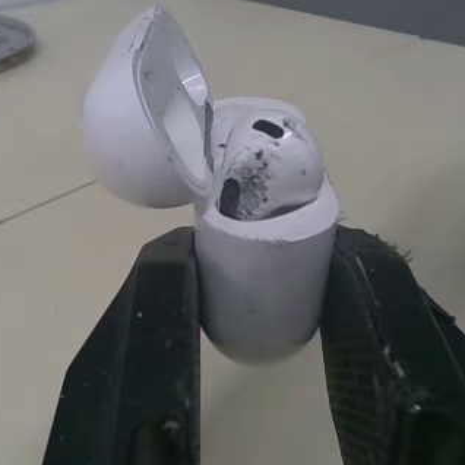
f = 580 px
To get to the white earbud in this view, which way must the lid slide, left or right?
Right

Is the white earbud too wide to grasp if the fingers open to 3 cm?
No

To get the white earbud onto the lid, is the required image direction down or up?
Up

